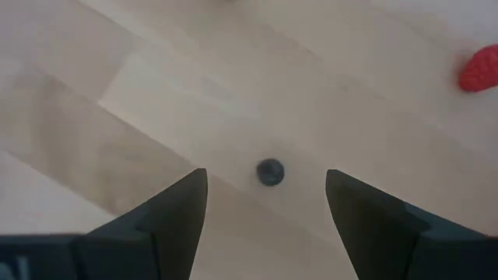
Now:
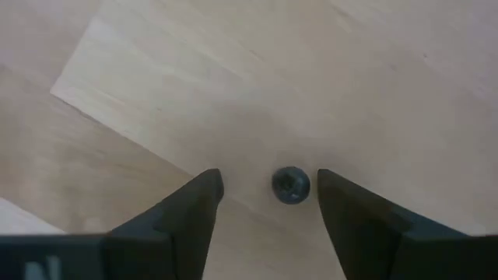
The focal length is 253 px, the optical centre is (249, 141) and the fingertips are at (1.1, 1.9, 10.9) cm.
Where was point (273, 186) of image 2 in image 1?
[257, 172]
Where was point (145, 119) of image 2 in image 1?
[167, 126]
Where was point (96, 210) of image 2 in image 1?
[125, 192]
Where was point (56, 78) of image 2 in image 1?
[101, 95]
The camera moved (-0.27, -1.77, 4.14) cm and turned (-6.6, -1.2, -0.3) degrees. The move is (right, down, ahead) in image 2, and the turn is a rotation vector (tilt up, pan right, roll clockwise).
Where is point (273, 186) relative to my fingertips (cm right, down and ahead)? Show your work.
Match in image 1: (257, 172)
Lens distortion: small
Corrected for the turn = (257, 172) rotated by (6.6, 1.2, 0.3) degrees = (262, 143)
Shift in y = 143 - 186 = -43 px
Pixels from centre = 143 - 141 = 2 px
Depth = (focal length * move down - pixels from centre * move ahead) / shift = (253 * (-1.77) - 2 * 4.14) / (-43) = (-447.81 - 8.28) / (-43) = -456.09 / (-43) = 10.6 cm
Right of the camera = (x - centre x) * depth / focal length = (273 - 249) * 10.6 / 253 = 1.0 cm
Down from the camera = (y - centre y) * depth / focal length = (186 - 141) * 10.6 / 253 = 1.9 cm
Offset = (right, down, depth) - fingertips = (1.0, 1.9, 10.6) - (1.1, 1.9, 10.9) = (-0.1, 0.0, -0.3) cm
Between the fingers? yes
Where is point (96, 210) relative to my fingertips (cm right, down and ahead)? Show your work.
Match in image 1: (125, 192)
Lens distortion: small
Corrected for the turn = (125, 192) rotated by (6.6, 1.2, 0.3) degrees = (133, 161)
Shift in y = 161 - 210 = -49 px
Pixels from centre = 161 - 141 = 20 px
Depth = (focal length * move down - pixels from centre * move ahead) / shift = (253 * (-1.77) - 20 * 4.14) / (-49) = (-447.81 - 82.8) / (-49) = -530.61 / (-49) = 10.8 cm
Right of the camera ≈ -6.7 cm
Down from the camera ≈ 3.0 cm
Offset = (right, down, depth) - fingertips = (-6.7, 3.0, 10.8) - (1.1, 1.9, 10.9) = (-7.8, 1.1, -0.1) cm
Between the fingers? no
